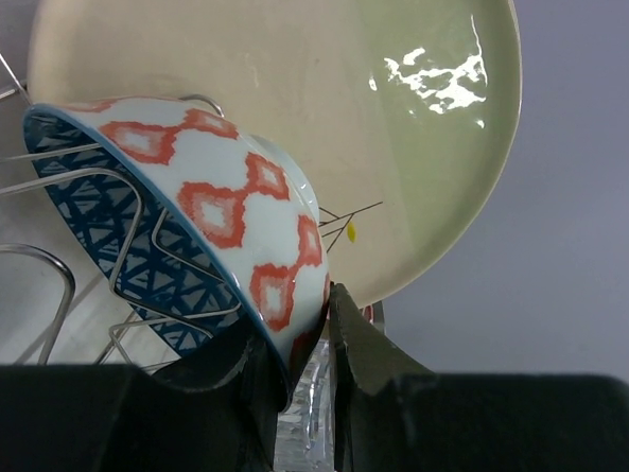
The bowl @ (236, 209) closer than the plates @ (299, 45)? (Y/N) Y.
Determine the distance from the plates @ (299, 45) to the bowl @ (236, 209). Roughly 3.7 inches.
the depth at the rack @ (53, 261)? Roughly 7.4 inches.
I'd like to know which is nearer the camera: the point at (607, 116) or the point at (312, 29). The point at (312, 29).
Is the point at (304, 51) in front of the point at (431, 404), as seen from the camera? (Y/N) N.
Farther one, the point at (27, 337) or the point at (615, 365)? The point at (615, 365).
